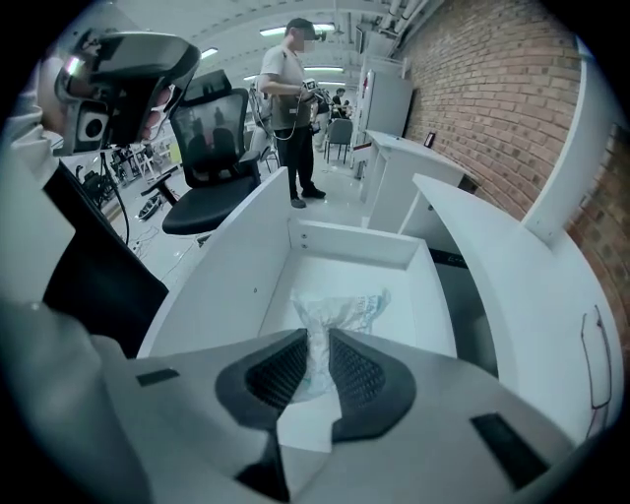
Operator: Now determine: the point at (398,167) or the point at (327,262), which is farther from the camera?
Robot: point at (398,167)
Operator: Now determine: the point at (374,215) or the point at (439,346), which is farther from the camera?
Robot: point at (374,215)
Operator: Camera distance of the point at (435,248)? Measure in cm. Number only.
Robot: 30.0
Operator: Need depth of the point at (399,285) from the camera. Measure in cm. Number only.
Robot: 29.5
